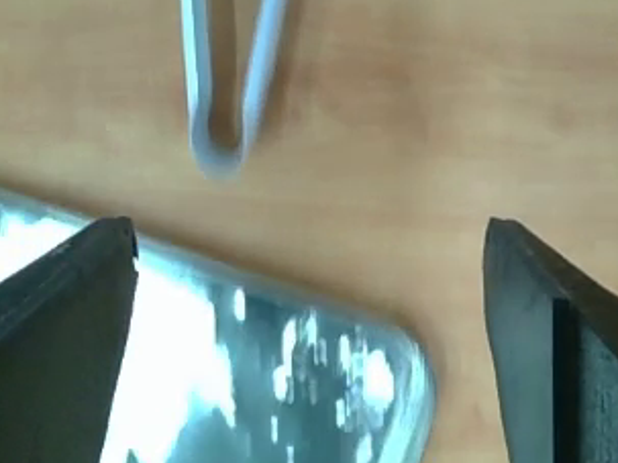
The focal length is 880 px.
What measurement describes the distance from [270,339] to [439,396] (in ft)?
0.197

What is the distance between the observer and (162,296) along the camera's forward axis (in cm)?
29.9

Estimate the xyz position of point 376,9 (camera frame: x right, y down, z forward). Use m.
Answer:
(0.022, -0.071, 0.274)

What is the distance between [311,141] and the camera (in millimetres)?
285

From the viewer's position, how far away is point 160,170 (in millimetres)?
291

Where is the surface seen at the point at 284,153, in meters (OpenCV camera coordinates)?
(-0.008, -0.026, 0.287)

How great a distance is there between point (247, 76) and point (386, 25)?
0.155 ft

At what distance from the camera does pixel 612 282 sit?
29.0 cm

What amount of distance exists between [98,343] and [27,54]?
18.0cm

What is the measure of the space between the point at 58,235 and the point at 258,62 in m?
0.089

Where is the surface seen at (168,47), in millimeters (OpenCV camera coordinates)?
(-45, -60, 281)

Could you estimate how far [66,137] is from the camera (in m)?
0.290

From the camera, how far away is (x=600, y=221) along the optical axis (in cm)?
28.5

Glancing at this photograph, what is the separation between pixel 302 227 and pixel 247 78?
0.172ft

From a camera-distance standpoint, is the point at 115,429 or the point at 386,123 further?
the point at 115,429

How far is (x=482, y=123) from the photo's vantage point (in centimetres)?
28.0

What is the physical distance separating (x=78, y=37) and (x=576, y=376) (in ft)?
0.749

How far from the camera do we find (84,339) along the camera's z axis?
12.4 centimetres

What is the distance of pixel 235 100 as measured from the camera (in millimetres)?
283
